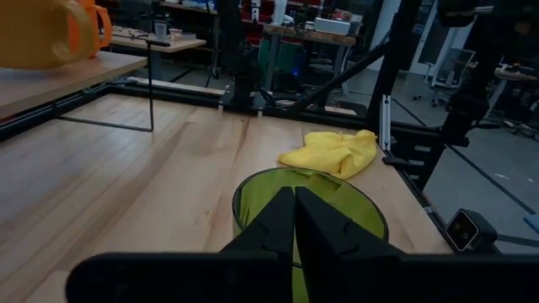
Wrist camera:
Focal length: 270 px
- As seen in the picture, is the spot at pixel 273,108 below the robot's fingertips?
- No.
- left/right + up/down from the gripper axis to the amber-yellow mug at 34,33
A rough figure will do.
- It's 27 cm left and 8 cm up.
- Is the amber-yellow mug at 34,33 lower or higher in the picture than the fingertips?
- In the picture, the amber-yellow mug at 34,33 appears higher than the fingertips.
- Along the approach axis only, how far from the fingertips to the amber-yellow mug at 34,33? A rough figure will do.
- 23 cm or so.
